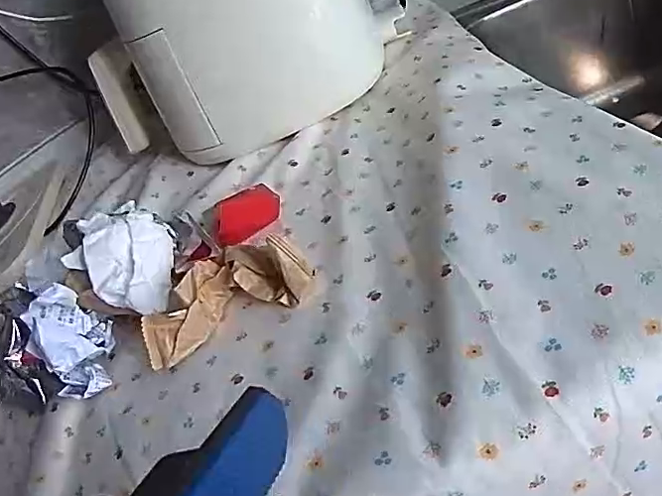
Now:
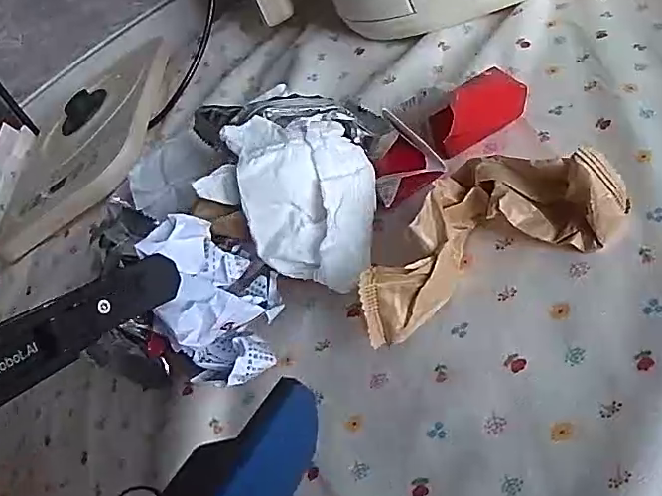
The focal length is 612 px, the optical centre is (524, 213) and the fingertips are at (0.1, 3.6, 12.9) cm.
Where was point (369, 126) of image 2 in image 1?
[181, 228]
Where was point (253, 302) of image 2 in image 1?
[97, 343]
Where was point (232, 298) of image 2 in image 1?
[86, 341]
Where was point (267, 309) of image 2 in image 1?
[105, 347]
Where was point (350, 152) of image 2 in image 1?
[153, 245]
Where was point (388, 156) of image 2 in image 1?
[196, 249]
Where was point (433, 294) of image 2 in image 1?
[191, 335]
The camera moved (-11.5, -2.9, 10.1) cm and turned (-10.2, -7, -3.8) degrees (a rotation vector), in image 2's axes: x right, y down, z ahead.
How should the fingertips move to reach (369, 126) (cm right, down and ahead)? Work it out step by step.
Match in image 1: (181, 228)
Lens distortion: too large to triangulate
Estimated depth ≈ 30.3 cm
Right of the camera ≈ -7.9 cm
Down from the camera ≈ -4.4 cm
From the fingertips = (right, down, depth) - fingertips = (-7.9, -4.4, 30.3) - (0.1, 3.6, 12.9) = (-8.0, -8.0, 17.4) cm
Between the fingers? no
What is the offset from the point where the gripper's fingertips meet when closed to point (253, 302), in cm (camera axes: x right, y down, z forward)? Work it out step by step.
Match in image 1: (97, 343)
Lens distortion: too large to triangulate
Estimated depth ≈ 22.8 cm
Right of the camera ≈ -11.0 cm
Down from the camera ≈ 3.6 cm
From the fingertips = (right, down, depth) - fingertips = (-11.0, 3.6, 22.8) - (0.1, 3.6, 12.9) = (-11.1, 0.0, 9.9) cm
Between the fingers? no
